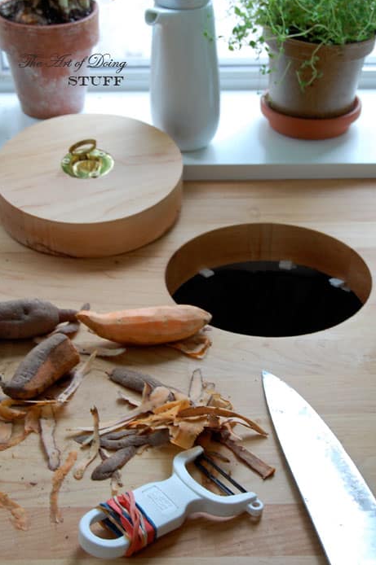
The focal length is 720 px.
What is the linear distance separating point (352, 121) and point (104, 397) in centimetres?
60

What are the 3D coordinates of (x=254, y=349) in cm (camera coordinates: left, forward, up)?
(-7, 78, -7)

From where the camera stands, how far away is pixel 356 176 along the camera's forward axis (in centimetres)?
104

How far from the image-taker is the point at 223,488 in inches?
24.9

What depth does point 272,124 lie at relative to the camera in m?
1.10

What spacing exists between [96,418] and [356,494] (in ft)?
0.82

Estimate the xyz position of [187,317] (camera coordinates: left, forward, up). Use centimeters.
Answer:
(0, 78, -4)

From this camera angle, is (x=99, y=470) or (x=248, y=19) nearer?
(x=99, y=470)

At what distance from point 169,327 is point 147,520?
238mm

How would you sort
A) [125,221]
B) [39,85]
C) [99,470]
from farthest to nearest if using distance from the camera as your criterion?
[39,85], [125,221], [99,470]

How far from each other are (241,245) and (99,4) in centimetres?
52

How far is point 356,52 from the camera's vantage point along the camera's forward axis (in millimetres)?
964

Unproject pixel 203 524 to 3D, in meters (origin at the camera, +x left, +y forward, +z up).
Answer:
(-0.01, 0.61, -0.21)

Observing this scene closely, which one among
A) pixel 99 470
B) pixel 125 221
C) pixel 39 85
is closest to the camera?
pixel 99 470

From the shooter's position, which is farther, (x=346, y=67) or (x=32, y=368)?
(x=346, y=67)

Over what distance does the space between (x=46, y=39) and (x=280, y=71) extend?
33 centimetres

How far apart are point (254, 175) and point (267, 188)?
3 centimetres

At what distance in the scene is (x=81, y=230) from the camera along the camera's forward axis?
0.87 m

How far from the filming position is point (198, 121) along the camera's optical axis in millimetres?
1027

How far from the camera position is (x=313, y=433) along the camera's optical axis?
673 mm

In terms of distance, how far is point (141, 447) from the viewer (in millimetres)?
676

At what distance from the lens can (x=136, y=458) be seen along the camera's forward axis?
666mm
